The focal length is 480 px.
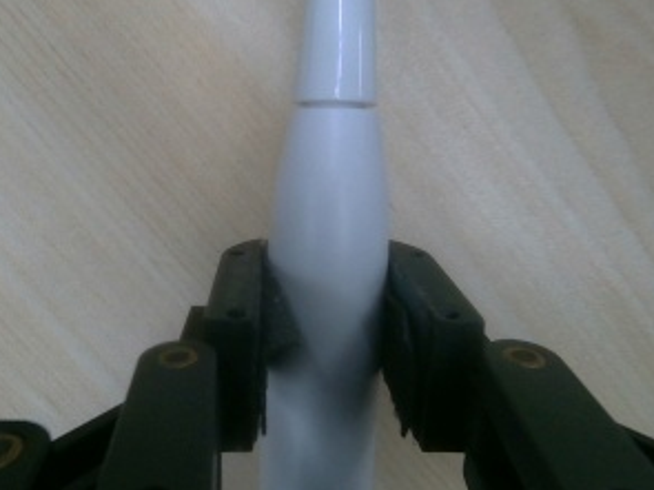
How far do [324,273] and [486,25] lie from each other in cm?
7.4

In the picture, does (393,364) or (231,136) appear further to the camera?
(231,136)

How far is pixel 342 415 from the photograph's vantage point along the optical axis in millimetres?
91

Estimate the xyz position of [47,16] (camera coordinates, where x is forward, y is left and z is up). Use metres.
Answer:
(0.110, 0.067, 0.055)

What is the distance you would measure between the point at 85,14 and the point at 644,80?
13.3cm

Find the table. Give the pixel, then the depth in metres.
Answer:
(7, 147), 0.114 metres

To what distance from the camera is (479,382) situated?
0.237ft

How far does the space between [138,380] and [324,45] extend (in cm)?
6.0

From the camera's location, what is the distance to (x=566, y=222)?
0.125 metres

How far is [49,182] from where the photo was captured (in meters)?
0.116

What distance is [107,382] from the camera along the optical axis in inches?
4.91

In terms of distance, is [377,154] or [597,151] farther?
[597,151]

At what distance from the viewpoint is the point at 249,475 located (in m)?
0.127

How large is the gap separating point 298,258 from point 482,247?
58 millimetres

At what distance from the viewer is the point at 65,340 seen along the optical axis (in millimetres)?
122

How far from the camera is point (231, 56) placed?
0.373 feet

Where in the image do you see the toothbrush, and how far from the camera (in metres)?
(329, 202), 0.083 metres

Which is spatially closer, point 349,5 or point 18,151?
point 349,5

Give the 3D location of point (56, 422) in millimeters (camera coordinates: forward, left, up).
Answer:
(126, 75, -49)
